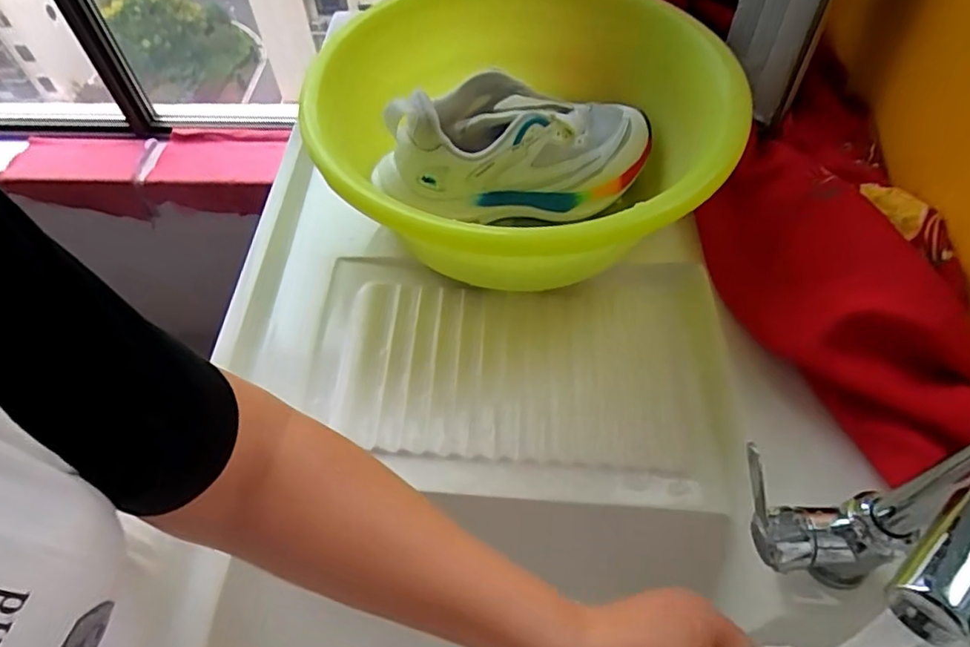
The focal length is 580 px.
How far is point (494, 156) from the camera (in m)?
0.52
